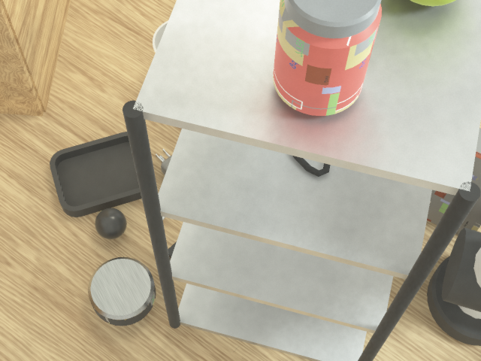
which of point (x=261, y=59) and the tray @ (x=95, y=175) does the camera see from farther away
the tray @ (x=95, y=175)
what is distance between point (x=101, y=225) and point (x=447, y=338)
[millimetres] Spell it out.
four hundred seventy-seven millimetres
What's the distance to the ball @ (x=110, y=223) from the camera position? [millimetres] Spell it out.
one thousand twenty-six millimetres
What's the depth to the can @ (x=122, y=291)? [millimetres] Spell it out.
nine hundred eighty-nine millimetres
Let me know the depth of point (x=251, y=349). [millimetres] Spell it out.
nine hundred ninety-two millimetres
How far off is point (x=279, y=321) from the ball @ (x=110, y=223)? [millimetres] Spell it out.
two hundred fifty-six millimetres
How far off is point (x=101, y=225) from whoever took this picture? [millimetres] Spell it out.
one thousand twenty-eight millimetres
